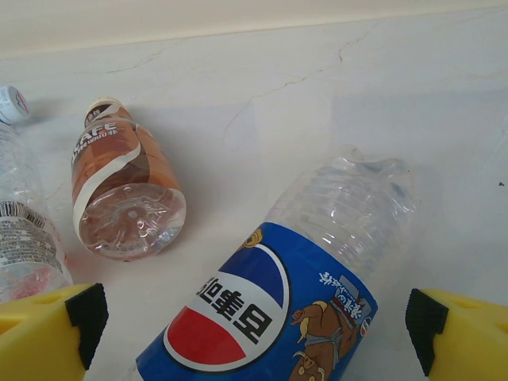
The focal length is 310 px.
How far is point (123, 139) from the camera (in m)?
0.18
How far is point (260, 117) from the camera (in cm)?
26.7
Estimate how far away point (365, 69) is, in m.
0.29
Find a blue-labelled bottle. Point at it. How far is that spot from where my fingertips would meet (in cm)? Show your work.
Where the fingertips would meet: pixel (256, 302), depth ≈ 9.4 cm
Blue-labelled bottle: pixel (286, 311), depth ≈ 11.1 cm
Forward = object depth − fingertip depth = 11.1 − 9.4 = 1.7 cm
Right of the fingertips ≈ 1.1 cm
Down from the fingertips ≈ 1.0 cm
Straight-line distance = √(forward² + right² + down²) = √(1.7² + 1.1² + 1.0²) = 2.3 cm
